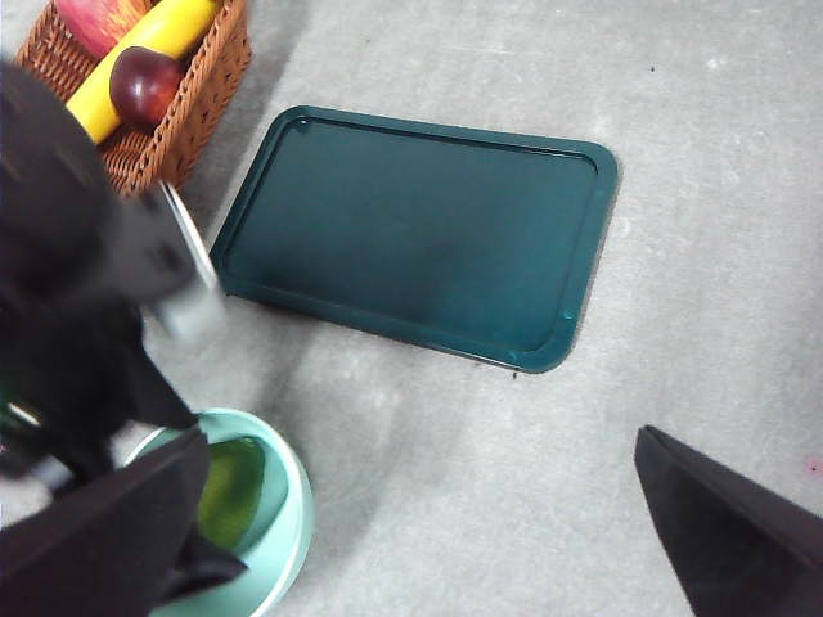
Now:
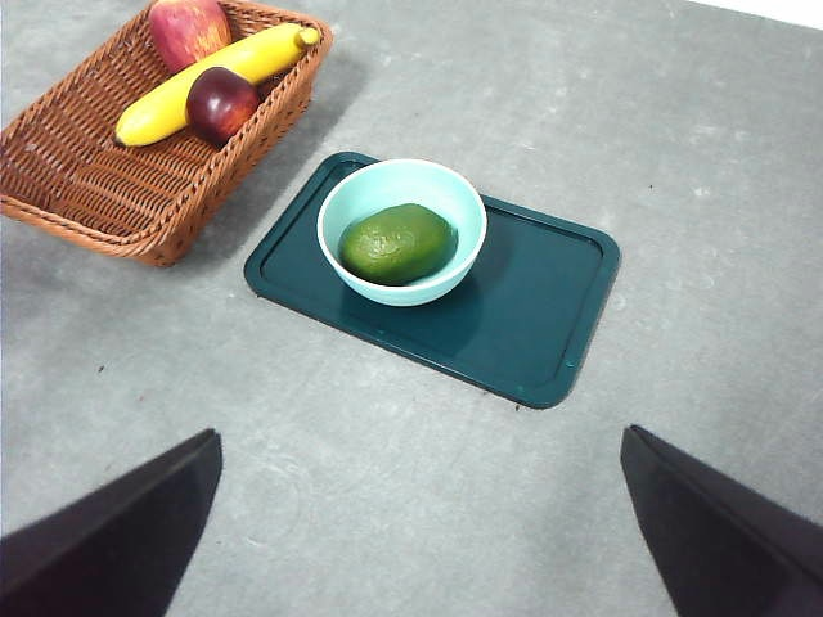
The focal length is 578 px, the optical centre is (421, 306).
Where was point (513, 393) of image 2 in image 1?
[507, 362]
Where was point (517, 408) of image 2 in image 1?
[514, 375]
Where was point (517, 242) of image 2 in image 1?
[495, 176]
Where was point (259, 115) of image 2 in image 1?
[182, 92]
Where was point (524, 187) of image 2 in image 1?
[498, 104]
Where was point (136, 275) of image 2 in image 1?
hidden
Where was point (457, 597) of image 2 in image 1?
[468, 596]
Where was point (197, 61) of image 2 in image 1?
[117, 41]
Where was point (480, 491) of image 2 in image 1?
[482, 477]
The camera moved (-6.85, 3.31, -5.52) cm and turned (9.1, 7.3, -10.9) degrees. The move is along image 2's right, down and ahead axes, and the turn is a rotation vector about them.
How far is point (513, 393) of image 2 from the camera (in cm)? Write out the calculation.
Same point in image 1: (507, 362)
Lens distortion: small
Without the rotation = (507, 362) rotated by (-9.1, -7.3, 10.9) degrees = (413, 464)
Parallax in x = 413 - 513 = -100 px
Pixels from centre = 413 - 421 = -8 px
Depth = (focal length · move right - pixels from centre · move ahead) / parallax = (578 · (-6.85) - (-8) · (-5.52)) / (-100) = (-3959.3 - 44.16) / (-100) = -4003.46 / (-100) = 40.0 cm
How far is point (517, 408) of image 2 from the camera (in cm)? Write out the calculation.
Same point in image 1: (514, 375)
Lens distortion: small
Without the rotation = (514, 375) rotated by (-9.1, -7.3, 10.9) degrees = (418, 479)
Parallax in x = 418 - 517 = -99 px
Pixels from centre = 418 - 421 = -3 px
Depth = (focal length · move right - pixels from centre · move ahead) / parallax = (578 · (-6.85) - (-3) · (-5.52)) / (-99) = (-3959.3 - 16.56) / (-99) = -3975.86 / (-99) = 40.2 cm
